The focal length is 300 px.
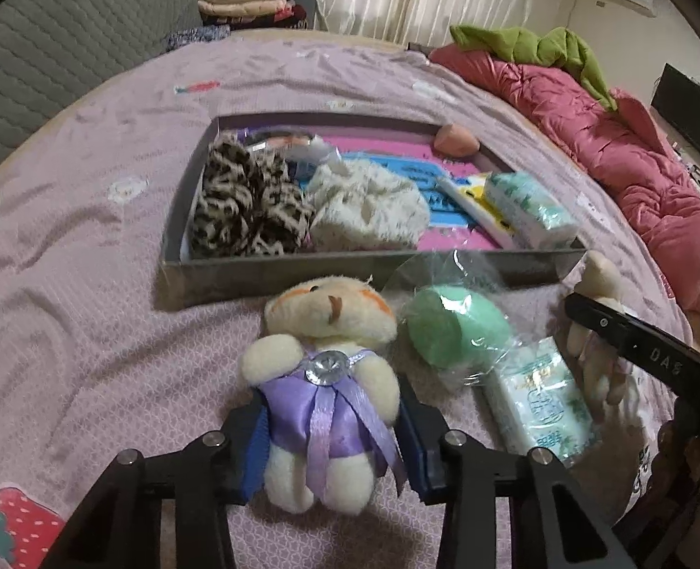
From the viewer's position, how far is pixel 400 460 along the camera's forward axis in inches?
3.28

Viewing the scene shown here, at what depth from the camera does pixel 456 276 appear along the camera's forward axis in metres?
0.141

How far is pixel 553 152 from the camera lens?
1.604 feet

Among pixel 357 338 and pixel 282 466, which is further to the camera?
pixel 357 338

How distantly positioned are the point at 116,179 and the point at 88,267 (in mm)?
107

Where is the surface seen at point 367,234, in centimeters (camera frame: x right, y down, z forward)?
(0.8, -2.4, 14.2)

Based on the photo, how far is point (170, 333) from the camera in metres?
0.123

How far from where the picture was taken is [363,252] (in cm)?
14.9

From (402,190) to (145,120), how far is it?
0.338 metres

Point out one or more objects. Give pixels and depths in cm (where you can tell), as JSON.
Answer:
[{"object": "grey tray", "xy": [339, 268], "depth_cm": 14.2}, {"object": "floral scrunchie", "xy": [369, 206], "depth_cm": 15.2}, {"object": "tissue pack", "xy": [540, 401], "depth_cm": 12.9}, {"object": "purple dress", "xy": [288, 408], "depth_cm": 8.8}, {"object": "leopard scrunchie", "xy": [246, 206], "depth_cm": 14.2}, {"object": "clear bag", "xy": [452, 333]}]

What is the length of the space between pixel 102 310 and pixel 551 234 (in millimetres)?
287

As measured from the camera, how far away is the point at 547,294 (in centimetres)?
19.7

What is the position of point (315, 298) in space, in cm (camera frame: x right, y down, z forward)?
(-1.3, 0.5, 11.0)

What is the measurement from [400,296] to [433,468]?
0.299ft

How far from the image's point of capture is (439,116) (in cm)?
38.2

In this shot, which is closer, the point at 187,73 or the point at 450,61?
the point at 187,73

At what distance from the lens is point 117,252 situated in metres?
0.157

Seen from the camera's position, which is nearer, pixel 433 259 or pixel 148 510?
pixel 148 510
